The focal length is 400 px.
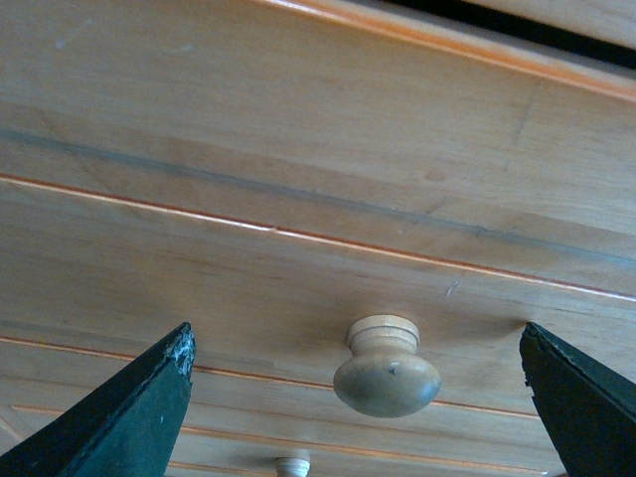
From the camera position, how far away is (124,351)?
0.404ft

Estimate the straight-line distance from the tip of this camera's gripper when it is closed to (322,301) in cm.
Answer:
1.0

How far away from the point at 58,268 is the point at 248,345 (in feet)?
0.176

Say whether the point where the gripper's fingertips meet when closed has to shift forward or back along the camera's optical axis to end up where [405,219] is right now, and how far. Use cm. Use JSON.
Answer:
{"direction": "back", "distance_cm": 2.1}

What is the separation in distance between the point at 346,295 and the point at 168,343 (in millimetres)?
43

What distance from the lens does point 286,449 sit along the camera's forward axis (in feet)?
0.654

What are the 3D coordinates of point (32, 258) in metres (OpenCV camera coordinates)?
(-0.066, 0.004, 0.090)

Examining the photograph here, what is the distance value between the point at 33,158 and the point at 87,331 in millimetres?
63

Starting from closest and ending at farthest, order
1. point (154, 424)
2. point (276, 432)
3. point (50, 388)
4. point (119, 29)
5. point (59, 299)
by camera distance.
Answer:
point (119, 29), point (154, 424), point (59, 299), point (50, 388), point (276, 432)

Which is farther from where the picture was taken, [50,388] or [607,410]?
[50,388]

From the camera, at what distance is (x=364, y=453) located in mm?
197

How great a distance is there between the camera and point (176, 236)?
0.083m

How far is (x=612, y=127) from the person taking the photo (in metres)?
0.064

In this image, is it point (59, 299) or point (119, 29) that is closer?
point (119, 29)

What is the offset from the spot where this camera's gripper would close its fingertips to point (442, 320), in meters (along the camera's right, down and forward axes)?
(0.024, -0.002, 0.003)

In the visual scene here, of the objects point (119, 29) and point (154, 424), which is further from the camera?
point (154, 424)

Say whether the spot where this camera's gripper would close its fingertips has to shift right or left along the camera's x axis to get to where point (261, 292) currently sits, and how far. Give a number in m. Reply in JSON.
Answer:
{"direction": "left", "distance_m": 0.022}

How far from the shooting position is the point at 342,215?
0.079m

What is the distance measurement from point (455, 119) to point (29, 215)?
0.084m

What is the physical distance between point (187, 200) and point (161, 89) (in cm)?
2.2

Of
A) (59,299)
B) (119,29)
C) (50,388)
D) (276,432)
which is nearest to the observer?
(119,29)

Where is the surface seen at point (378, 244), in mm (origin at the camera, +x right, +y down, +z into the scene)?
(13, 0, 85)

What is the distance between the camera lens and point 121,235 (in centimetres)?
8.3

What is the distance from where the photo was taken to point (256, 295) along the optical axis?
3.89 inches

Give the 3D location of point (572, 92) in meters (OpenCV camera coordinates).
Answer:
(0.039, -0.023, 0.060)

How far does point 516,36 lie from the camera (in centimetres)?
5.8
